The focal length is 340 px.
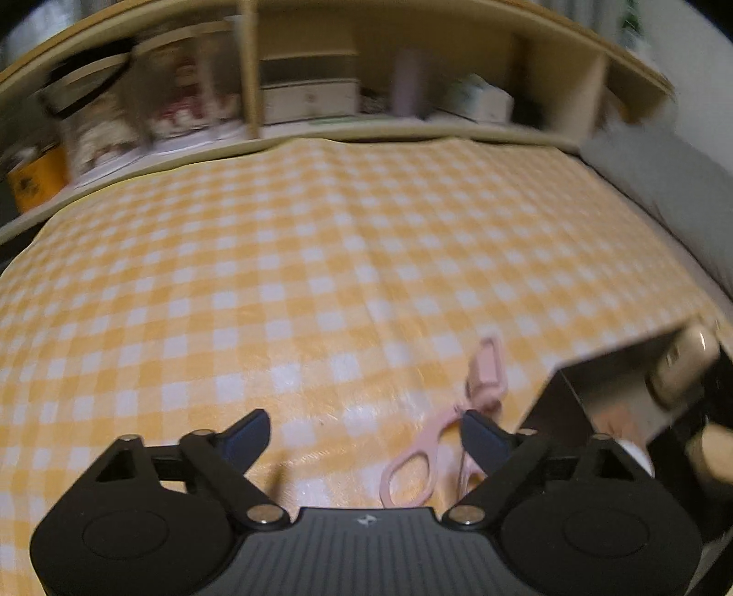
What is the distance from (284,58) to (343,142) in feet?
0.61

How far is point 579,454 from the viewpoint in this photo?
0.258 ft

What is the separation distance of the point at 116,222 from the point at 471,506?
1.498 ft

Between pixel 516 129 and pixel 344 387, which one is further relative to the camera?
pixel 516 129

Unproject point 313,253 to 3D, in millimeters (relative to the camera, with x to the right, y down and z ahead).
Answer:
(-48, -73, 299)

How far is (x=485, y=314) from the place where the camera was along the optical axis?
0.27 m

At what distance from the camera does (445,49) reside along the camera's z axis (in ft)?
1.88

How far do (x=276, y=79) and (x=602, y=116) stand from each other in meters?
0.82

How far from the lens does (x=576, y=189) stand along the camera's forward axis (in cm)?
46.0

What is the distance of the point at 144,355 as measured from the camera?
0.712ft

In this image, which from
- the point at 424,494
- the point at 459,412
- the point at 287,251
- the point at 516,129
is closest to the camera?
the point at 424,494

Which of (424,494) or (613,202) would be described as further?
(613,202)

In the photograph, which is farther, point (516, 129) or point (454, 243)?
point (516, 129)

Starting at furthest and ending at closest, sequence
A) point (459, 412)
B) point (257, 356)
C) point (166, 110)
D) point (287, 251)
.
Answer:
point (166, 110) > point (287, 251) > point (257, 356) > point (459, 412)

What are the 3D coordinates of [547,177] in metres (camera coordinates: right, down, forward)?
(0.303, -0.263, 0.470)

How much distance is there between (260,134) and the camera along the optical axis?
44.5 cm

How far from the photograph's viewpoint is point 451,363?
237mm

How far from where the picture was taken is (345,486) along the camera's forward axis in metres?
0.18

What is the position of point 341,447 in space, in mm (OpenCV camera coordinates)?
(-15, 66, 193)

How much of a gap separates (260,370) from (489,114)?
26.35 inches

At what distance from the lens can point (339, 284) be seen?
0.28 metres

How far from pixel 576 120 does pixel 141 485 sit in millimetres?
922

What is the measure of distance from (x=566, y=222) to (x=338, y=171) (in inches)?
12.01
